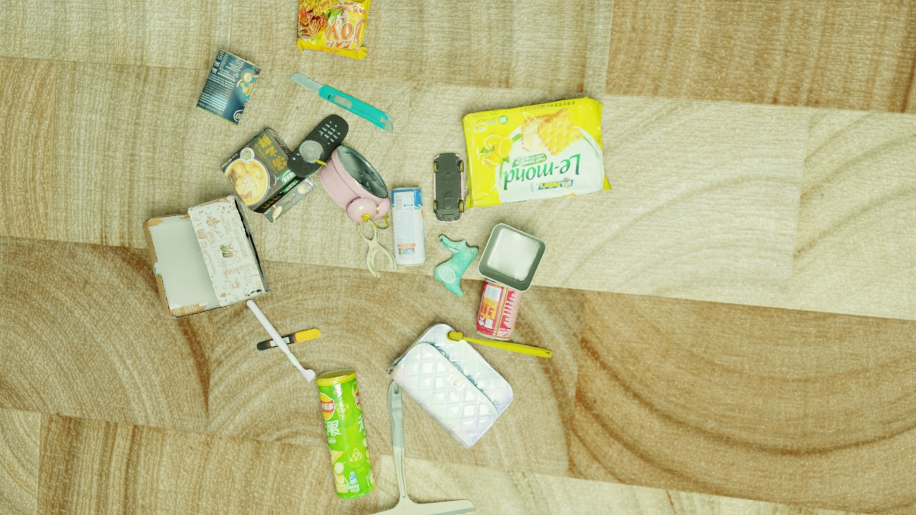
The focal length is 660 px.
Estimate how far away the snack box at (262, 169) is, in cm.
116.0
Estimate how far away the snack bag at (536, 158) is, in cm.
109.5
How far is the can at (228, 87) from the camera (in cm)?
114.1
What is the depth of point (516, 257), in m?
1.041
